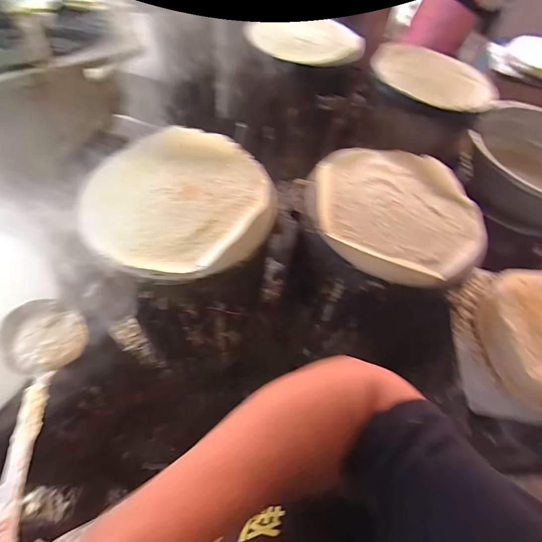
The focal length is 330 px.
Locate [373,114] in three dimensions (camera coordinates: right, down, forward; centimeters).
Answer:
(32.7, -49.9, 106.4)

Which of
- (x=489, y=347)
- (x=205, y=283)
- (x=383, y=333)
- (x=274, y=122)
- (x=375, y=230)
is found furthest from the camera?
(x=274, y=122)

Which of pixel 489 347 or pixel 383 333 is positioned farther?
pixel 383 333

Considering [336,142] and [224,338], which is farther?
[336,142]

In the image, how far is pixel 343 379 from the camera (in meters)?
0.23

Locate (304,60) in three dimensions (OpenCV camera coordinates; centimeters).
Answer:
(11.0, -67.9, 107.6)

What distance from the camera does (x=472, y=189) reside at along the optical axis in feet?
4.29

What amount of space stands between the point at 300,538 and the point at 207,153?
67.8cm

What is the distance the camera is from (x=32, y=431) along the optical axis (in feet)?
1.12

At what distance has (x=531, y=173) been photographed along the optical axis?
1411mm

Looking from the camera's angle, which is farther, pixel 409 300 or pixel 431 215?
pixel 409 300

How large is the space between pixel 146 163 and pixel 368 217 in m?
0.48

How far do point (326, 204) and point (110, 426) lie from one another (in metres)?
0.68

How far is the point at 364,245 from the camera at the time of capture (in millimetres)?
639

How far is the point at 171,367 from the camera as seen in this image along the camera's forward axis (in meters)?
1.09

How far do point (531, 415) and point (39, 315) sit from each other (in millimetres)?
962

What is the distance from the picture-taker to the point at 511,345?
0.74 metres

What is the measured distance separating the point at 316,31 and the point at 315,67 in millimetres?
118

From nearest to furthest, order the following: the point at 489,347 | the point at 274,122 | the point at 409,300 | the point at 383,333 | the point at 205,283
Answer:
1. the point at 205,283
2. the point at 489,347
3. the point at 409,300
4. the point at 383,333
5. the point at 274,122

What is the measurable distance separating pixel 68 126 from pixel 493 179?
1.36 meters

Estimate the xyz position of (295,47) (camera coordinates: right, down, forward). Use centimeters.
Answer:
(7.8, -72.2, 107.7)

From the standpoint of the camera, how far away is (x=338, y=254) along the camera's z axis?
0.65 meters

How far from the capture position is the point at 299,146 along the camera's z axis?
1280mm
